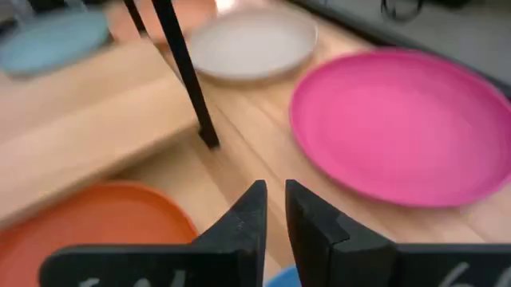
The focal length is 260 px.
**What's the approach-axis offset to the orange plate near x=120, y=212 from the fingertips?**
9.7 cm.

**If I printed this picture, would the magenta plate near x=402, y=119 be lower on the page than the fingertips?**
No.

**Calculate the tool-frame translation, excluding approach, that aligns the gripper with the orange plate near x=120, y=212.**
Left: 13.0 cm / down: 8.2 cm.

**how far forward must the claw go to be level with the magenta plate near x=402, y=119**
16.4 cm.

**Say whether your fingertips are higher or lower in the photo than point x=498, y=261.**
Higher.

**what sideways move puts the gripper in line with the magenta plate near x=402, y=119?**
Right: 14.3 cm.

